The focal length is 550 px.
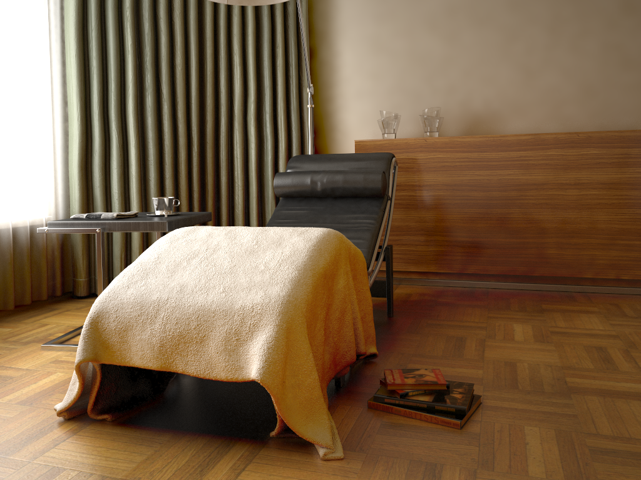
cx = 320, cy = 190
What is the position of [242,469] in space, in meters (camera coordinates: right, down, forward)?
(-0.18, 0.66, 1.30)

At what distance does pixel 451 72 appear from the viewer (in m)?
3.68

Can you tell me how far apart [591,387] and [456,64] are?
2415 millimetres

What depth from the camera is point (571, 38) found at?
3.46 meters

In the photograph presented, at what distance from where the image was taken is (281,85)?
366cm

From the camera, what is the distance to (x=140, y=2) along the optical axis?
10.7 feet

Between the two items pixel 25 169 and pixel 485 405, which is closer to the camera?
pixel 485 405

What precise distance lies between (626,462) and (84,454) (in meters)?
1.31

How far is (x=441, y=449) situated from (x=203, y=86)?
8.86ft

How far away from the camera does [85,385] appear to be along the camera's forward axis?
1.65 metres

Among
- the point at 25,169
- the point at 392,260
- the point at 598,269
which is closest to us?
the point at 392,260

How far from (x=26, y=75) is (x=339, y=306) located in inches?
87.5

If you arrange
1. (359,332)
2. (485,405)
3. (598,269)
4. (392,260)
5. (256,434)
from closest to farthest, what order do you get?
1. (256,434)
2. (485,405)
3. (359,332)
4. (392,260)
5. (598,269)

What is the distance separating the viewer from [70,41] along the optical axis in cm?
309

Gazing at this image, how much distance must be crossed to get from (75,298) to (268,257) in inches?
80.3

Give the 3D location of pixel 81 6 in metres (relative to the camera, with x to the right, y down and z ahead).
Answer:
(-1.34, -1.03, 3.09)

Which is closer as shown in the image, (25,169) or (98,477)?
(98,477)

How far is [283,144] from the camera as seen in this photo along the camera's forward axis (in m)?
3.67

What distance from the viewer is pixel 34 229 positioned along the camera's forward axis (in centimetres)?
295

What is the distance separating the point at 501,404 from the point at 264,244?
853mm

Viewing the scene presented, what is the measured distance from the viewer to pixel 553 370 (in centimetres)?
190

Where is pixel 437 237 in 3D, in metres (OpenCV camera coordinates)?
(0.70, 0.28, 3.32)
